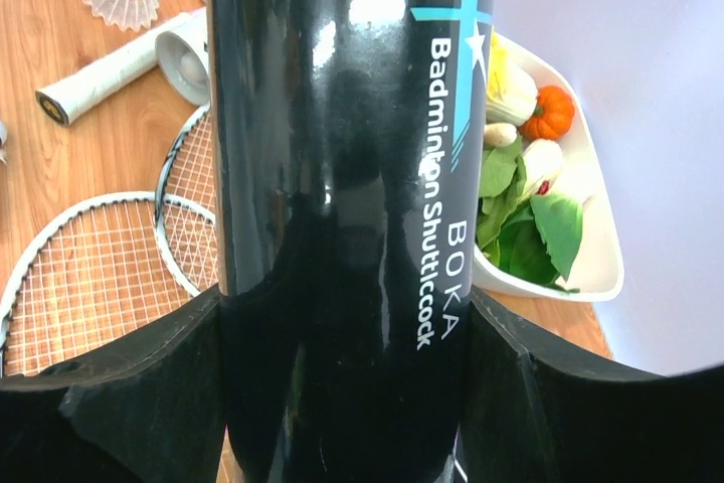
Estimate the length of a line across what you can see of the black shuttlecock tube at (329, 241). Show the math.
Actual size ≈ 5.7 cm
Opposite edges: (219, 241), (473, 241)
Size in the image = 473 - 219 = 254 px
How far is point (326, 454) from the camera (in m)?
0.097
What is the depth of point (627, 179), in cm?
58.6
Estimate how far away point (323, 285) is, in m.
0.086
